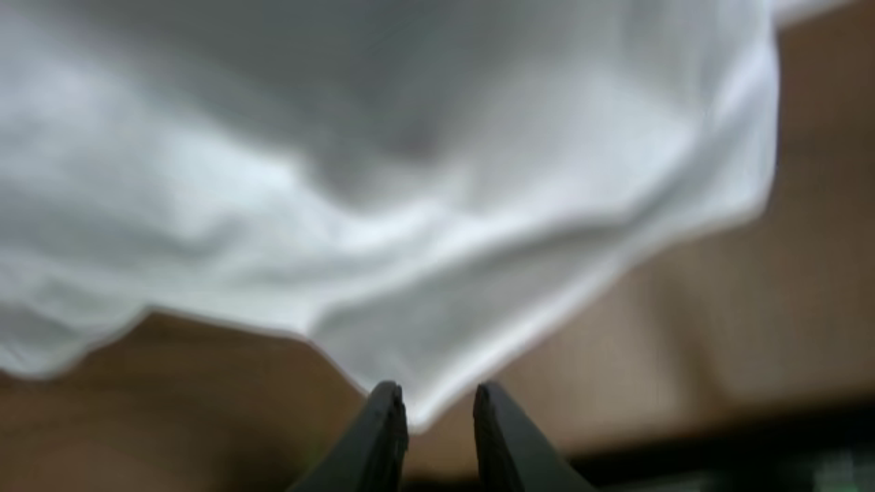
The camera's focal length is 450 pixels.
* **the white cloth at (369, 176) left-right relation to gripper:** Left
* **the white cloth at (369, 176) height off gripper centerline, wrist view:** 1.3 inches up
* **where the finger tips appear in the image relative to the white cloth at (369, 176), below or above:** Below
